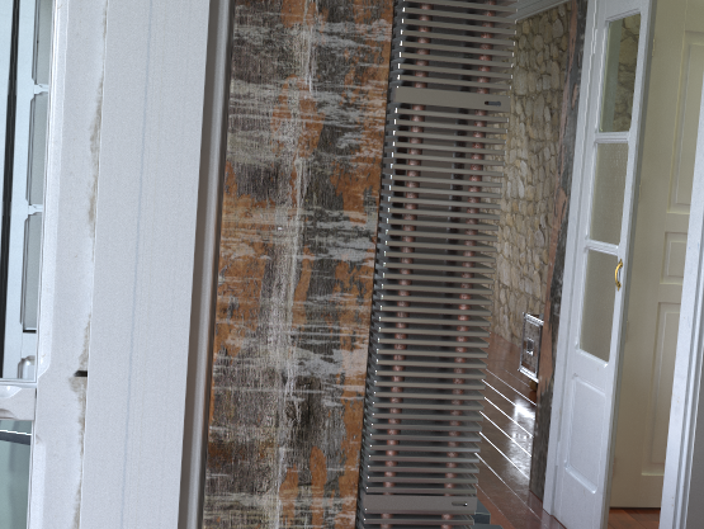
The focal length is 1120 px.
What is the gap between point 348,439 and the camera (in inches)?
44.1

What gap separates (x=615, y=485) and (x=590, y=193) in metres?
1.31

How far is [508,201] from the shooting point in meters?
9.93

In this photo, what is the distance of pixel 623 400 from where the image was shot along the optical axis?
483 cm

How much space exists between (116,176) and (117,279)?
3.9 inches

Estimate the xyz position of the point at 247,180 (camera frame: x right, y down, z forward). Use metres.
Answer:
(-0.10, -0.08, 1.08)

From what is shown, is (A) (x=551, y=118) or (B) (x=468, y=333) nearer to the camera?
(B) (x=468, y=333)

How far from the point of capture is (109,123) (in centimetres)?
107

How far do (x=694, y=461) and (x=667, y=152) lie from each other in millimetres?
1651

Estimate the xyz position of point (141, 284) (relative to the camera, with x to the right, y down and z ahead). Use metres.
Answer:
(-0.20, 0.02, 1.09)

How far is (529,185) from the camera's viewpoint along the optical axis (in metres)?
9.32

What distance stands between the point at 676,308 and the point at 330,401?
399cm

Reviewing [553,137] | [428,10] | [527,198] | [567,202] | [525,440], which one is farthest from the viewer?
[527,198]

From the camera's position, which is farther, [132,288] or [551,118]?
[551,118]

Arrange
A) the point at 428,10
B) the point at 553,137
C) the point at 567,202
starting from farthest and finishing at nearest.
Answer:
the point at 553,137 > the point at 567,202 > the point at 428,10

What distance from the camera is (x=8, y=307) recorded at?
1095 millimetres

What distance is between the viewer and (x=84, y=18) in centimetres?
106

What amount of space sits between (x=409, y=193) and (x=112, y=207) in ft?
0.93

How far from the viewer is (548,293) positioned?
500 cm

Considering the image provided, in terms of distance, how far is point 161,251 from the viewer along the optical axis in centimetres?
109

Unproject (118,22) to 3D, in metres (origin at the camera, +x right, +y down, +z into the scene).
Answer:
(-0.22, -0.23, 1.06)

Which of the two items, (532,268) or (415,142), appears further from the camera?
(532,268)

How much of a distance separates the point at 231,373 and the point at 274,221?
15 cm
